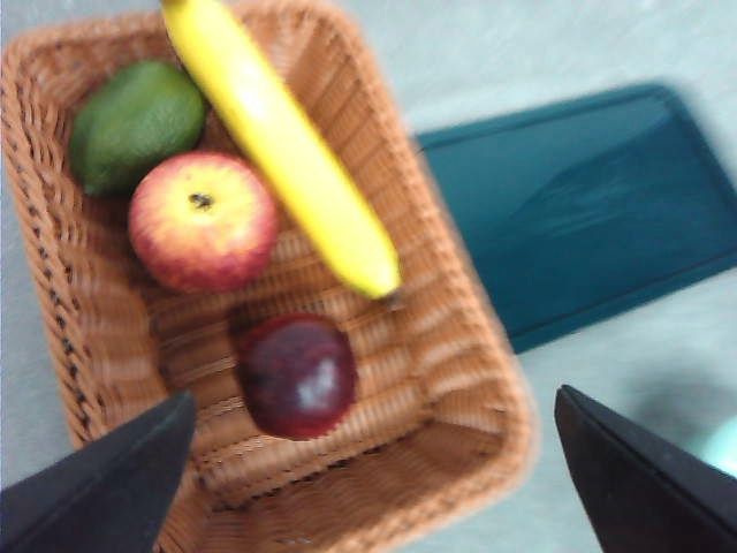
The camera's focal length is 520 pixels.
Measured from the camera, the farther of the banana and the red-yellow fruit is the banana.
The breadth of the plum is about 5 centimeters.
